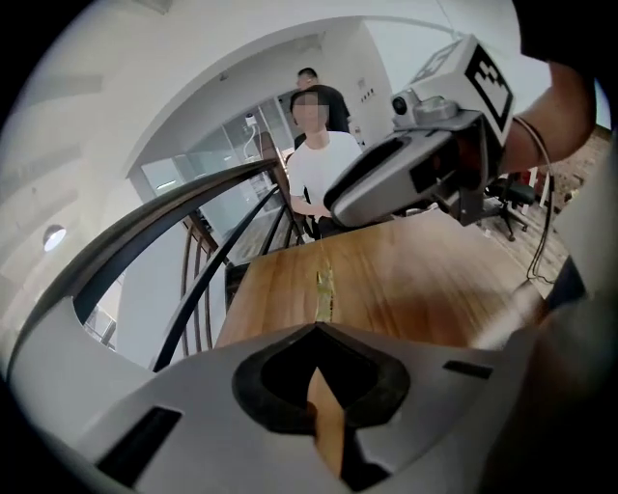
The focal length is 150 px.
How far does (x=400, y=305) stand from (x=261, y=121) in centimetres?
385.3

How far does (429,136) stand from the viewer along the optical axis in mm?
68

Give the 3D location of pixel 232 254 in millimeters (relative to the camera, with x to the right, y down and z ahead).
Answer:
(-1469, 91, 2487)

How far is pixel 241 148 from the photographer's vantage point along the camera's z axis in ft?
9.136

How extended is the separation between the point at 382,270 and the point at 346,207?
0.193 m

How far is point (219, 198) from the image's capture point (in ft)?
11.024

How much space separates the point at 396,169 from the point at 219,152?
4222mm

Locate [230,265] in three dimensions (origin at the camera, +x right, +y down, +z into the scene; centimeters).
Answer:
(-128.9, 26.2, 211.6)

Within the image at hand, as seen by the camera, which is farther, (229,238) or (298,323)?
(229,238)

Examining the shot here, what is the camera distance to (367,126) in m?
1.514

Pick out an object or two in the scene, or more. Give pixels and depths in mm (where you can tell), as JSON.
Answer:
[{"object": "thin yellow tea bag", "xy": [323, 288]}, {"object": "wooden table", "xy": [415, 288], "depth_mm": 197}]

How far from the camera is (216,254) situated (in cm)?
41.7

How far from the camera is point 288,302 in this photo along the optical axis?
10.50 inches

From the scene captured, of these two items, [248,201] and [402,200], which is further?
[248,201]

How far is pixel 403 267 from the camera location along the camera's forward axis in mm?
236

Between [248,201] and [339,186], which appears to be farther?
[248,201]

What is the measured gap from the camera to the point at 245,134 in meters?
2.608

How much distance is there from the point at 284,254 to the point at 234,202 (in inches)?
149.13
